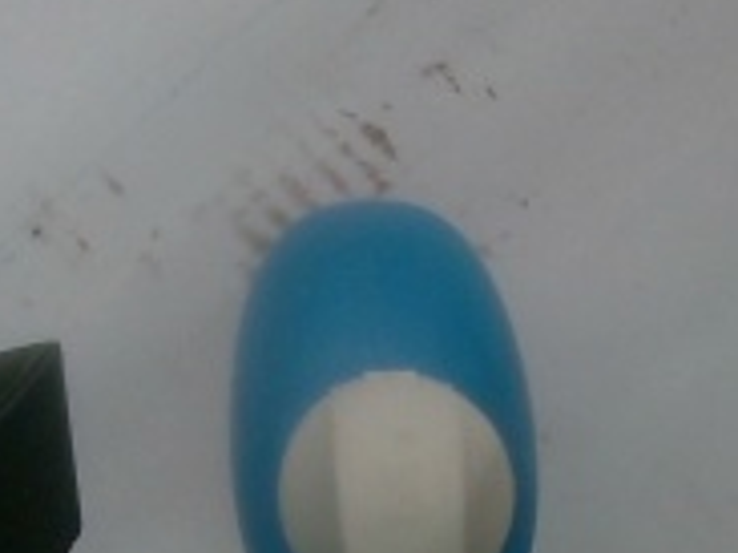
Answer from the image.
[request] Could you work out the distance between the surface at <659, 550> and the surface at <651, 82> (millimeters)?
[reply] 168 millimeters
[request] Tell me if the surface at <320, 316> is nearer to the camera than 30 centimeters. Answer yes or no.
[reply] yes
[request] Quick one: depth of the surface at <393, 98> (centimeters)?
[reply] 31.8 centimeters
